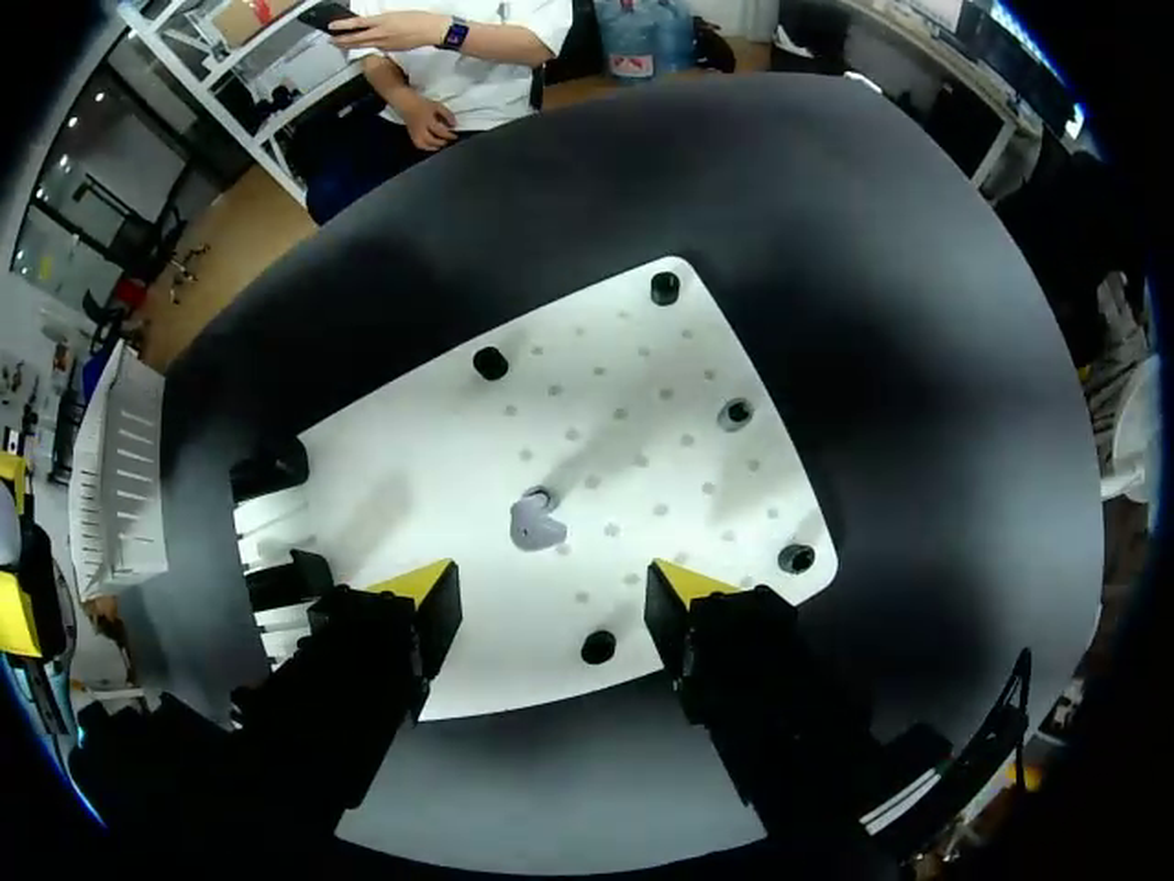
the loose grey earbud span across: 0.6 inches
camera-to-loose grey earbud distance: 4.6 inches
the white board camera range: 6.0 inches
